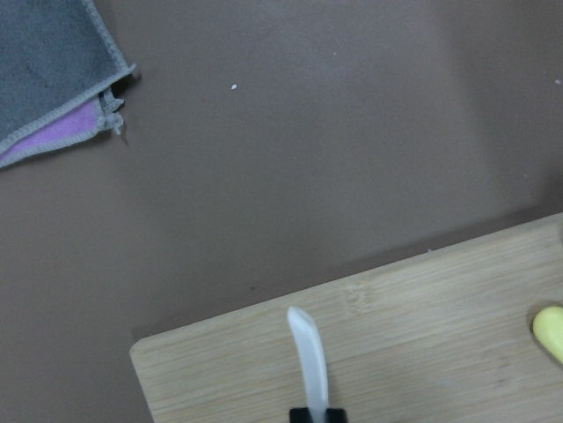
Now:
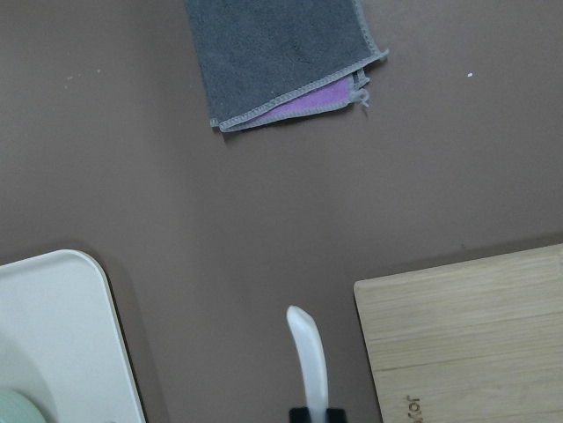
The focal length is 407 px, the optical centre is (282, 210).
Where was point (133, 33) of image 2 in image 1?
out of view
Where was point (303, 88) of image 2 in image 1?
[43, 118]
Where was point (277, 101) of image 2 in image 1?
[16, 136]
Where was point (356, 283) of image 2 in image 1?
[131, 345]
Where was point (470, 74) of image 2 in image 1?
[234, 86]
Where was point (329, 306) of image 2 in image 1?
[116, 370]
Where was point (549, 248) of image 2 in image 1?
[336, 284]
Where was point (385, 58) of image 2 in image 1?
[138, 74]
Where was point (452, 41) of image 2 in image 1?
[209, 49]
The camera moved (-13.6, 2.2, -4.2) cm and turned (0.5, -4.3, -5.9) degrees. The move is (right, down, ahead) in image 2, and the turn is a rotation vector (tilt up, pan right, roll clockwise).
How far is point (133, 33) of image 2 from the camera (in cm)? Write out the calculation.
Match in image 1: out of view, so can't triangulate
Depth by eye ≈ 33.2 cm
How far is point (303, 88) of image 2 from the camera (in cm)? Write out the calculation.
Match in image 1: (43, 118)
Lens distortion: small
Without the rotation = (43, 118) rotated by (-0.5, 4.3, 5.9) degrees = (93, 104)
Disparity in x = 93 - 303 = -210 px
Pixels from centre = 93 - 282 = -189 px
Depth = (focal length · move right - pixels from centre · move ahead) / disparity = (407 · (-13.6) - (-189) · (-4.2)) / (-210) = (-5535.2 - 793.8) / (-210) = -6329 / (-210) = 30.1 cm
